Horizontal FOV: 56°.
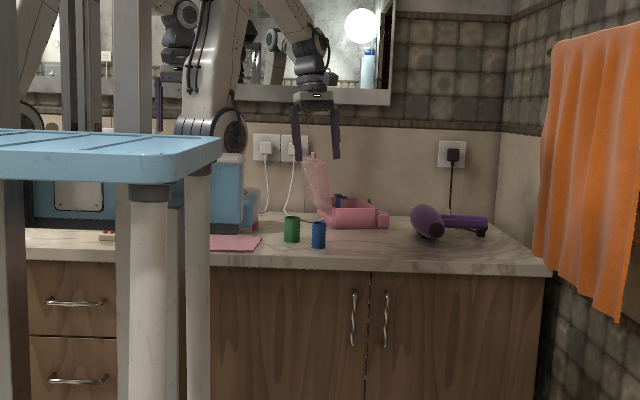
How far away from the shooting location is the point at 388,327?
133.4 centimetres

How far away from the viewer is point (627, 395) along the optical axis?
1.071 m

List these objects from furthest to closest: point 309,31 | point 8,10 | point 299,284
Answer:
1. point 299,284
2. point 309,31
3. point 8,10

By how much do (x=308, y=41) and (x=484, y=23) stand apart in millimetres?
760

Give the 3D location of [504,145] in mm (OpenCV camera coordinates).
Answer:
(560, -165, 1810)

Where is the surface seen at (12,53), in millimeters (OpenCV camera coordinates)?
(-453, -216, 879)

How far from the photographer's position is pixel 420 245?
4.852 feet

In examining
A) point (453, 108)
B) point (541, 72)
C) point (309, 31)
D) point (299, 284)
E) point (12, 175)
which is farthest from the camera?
point (453, 108)

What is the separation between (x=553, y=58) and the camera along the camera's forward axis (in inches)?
46.51

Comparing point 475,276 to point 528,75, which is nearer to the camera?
point 475,276

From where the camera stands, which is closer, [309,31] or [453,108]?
[309,31]

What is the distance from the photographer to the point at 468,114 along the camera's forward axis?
1.835 m

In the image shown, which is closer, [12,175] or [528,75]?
[12,175]

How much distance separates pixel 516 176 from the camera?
5.561ft

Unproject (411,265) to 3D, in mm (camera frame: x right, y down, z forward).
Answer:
(205, 146, 1333)

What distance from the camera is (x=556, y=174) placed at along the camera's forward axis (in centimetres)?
112.9

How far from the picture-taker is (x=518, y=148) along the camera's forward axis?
1687mm

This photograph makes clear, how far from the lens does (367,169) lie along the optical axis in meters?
1.860

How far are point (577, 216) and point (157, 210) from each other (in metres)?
0.803

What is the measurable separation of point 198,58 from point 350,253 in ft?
1.893

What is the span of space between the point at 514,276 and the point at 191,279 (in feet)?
2.760

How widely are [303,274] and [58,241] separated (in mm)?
571

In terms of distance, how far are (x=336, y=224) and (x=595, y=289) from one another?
75.4 cm
